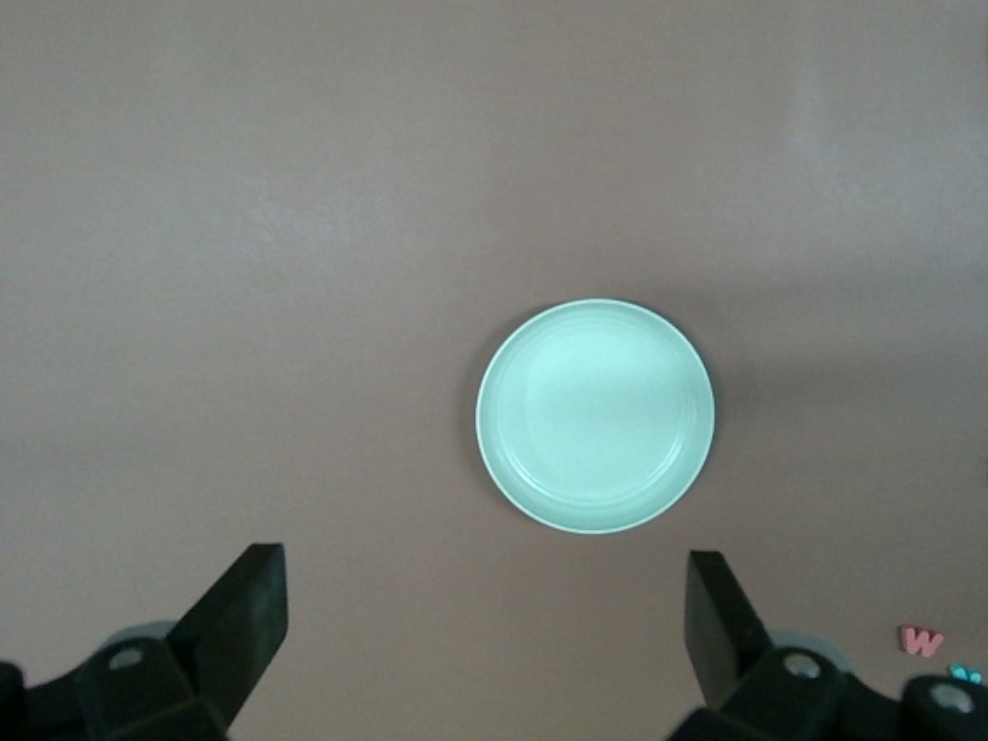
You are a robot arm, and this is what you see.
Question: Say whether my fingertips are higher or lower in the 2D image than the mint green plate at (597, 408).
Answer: lower

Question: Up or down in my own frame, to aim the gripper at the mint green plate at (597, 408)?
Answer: down

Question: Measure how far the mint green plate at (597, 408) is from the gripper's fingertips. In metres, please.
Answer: 0.427

